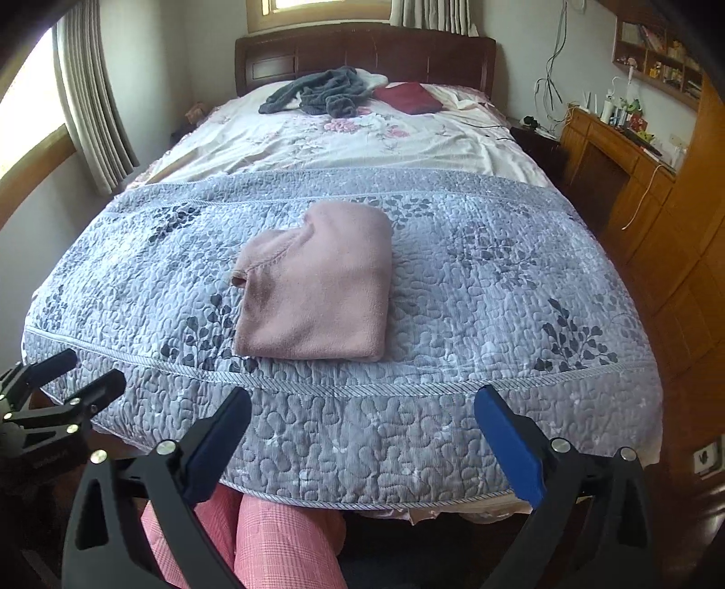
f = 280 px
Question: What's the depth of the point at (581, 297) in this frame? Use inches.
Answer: around 16.6 in

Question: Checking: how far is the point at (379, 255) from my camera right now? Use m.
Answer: around 0.399 m

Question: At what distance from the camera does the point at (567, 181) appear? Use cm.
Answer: around 157.3 cm

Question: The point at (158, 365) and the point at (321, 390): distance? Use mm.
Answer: around 281 mm

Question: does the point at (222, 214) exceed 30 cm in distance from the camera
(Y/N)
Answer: Y

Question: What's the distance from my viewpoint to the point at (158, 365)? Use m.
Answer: around 0.362 m

